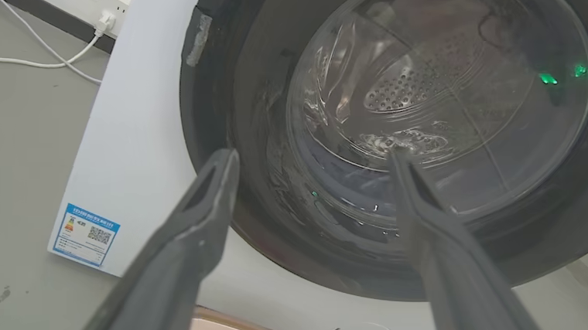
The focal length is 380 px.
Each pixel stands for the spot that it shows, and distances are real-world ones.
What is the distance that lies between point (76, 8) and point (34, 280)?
722 mm

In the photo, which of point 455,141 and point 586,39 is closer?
point 586,39

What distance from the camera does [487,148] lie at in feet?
1.449

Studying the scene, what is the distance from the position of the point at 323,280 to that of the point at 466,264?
0.436 meters

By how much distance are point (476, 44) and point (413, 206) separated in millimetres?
355

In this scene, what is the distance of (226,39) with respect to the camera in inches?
12.43

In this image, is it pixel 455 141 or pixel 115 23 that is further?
pixel 115 23

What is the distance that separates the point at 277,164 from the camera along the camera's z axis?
41.0 centimetres

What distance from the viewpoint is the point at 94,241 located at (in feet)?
1.772

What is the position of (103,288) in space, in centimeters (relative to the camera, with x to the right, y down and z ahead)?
(-28.4, 18.4, 59.2)

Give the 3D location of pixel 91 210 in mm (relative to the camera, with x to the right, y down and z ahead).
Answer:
(-258, 58, 503)

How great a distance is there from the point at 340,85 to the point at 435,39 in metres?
0.109

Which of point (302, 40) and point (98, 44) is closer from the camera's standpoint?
point (302, 40)

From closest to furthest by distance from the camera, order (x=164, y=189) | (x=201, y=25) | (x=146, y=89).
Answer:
(x=201, y=25) < (x=146, y=89) < (x=164, y=189)

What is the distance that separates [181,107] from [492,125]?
34.5cm

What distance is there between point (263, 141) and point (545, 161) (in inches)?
12.11

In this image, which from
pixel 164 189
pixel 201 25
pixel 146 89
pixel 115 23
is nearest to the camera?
pixel 201 25

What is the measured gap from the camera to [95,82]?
0.919 meters

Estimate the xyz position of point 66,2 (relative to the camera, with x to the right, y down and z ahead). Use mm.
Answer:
(-579, -414, 958)

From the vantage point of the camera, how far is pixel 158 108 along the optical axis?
0.397 m

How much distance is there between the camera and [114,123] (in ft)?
1.361

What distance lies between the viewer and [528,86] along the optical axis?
1.251ft

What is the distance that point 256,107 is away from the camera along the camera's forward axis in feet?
1.198
